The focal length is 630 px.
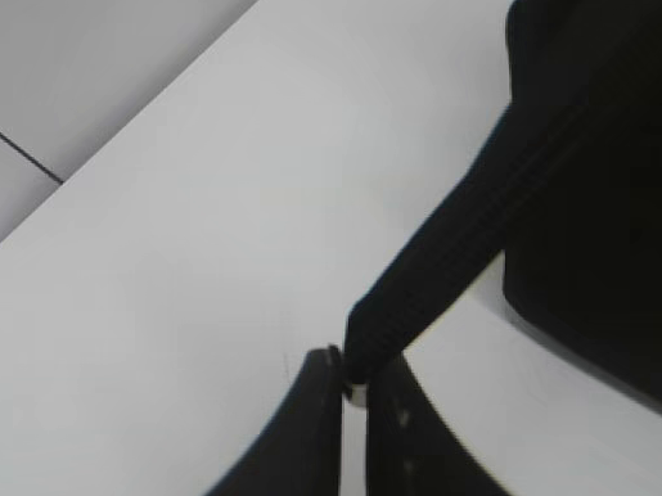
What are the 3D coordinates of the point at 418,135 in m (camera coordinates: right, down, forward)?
(0.045, -0.058, 0.324)

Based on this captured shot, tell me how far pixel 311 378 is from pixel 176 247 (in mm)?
262

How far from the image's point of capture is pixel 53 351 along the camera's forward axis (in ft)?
1.15

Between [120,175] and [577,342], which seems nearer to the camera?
[577,342]

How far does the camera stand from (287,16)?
1.351 feet

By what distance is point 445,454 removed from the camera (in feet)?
0.27

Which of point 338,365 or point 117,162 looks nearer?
point 338,365

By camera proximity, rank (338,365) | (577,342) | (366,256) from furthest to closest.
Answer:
(366,256)
(577,342)
(338,365)

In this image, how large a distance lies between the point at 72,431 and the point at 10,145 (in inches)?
7.09

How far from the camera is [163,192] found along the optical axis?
0.38 m

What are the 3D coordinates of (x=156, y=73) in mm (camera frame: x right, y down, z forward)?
(-118, -118, 428)

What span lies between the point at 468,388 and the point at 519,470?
35 millimetres

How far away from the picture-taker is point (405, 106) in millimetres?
337

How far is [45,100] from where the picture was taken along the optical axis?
387mm

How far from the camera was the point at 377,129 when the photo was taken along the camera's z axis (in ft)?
1.11

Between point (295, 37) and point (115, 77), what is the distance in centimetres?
11.9

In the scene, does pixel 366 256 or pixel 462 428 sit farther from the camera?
pixel 366 256

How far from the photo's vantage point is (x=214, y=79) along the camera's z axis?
40.9 centimetres

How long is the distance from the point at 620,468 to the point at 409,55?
0.766ft

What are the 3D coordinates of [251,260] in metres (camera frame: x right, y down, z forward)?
(-0.041, 0.006, 0.329)

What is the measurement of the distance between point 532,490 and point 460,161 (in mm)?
151

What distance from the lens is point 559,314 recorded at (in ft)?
0.77

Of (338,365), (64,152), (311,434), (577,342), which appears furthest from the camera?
(64,152)
